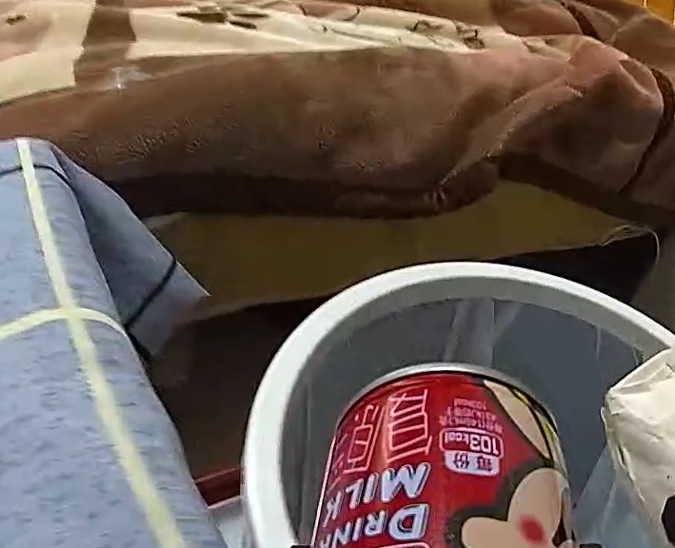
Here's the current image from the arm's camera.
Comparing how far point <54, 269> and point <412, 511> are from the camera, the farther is point <54, 269>.
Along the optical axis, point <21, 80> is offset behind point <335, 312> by 0.355 metres.
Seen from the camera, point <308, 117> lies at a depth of 0.578 metres.
